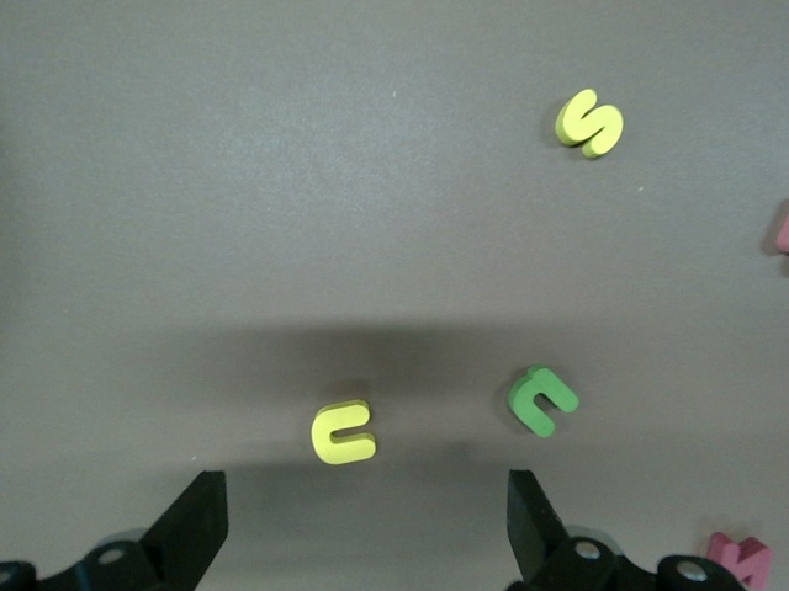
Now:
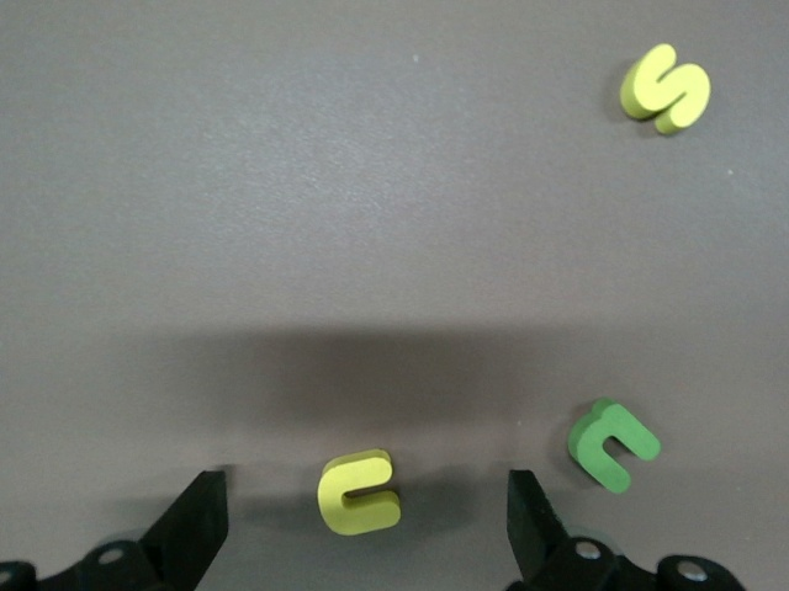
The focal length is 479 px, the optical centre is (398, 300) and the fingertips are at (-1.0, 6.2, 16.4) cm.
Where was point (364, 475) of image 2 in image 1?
[347, 418]
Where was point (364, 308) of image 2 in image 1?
[350, 289]
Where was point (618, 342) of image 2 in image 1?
[549, 321]
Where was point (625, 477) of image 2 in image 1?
[550, 424]
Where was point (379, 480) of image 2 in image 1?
[359, 422]
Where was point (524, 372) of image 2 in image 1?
[475, 343]
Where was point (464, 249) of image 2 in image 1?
[429, 245]
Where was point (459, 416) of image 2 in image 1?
[423, 378]
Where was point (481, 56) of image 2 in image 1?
[446, 92]
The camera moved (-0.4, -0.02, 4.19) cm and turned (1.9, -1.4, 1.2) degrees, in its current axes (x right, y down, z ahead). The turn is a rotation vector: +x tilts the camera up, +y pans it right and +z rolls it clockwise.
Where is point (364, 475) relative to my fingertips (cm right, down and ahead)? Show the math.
Same point in image 1: (347, 418)
Lens distortion: small
Corrected for the turn = (347, 418) rotated by (-1.9, 1.4, -1.2) degrees = (361, 436)
Parallax in y = 436 − 475 = -39 px
Pixels from centre = 436 − 300 = 136 px
Depth = (focal length × move down − pixels from centre × move ahead) / parallax = (479 × (-0.02) − 136 × 4.19) / (-39) = (-9.58 − 569.84) / (-39) = -579.42 / (-39) = 14.9 cm
Right of the camera = (x − centre x) × depth / focal length = (364 − 398) × 14.9 / 479 = -1.1 cm
Down from the camera = (y − centre y) × depth / focal length = (475 − 300) × 14.9 / 479 = 5.4 cm
From the fingertips = (right, down, depth) − fingertips = (-1.1, 5.4, 14.9) − (-1.0, 6.2, 16.4) = (-0.1, -0.8, -1.5) cm
Between the fingers? yes
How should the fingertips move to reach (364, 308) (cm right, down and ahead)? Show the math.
Same point in image 1: (350, 289)
Lens distortion: small
Corrected for the turn = (350, 289) rotated by (-1.9, 1.4, -1.2) degrees = (362, 306)
Parallax in x = 362 − 364 = -2 px, too small to triangulate
Estimated depth ≈ 14.8 cm
Right of the camera = (x − centre x) × depth / focal length = (364 − 398) × 14.8 / 479 = -1.1 cm
Down from the camera = (y − centre y) × depth / focal length = (308 − 300) × 14.8 / 479 = 0.2 cm
From the fingertips = (right, down, depth) − fingertips = (-1.1, 0.2, 14.8) − (-1.0, 6.2, 16.4) = (-0.1, -6.0, -1.6) cm
Between the fingers? no
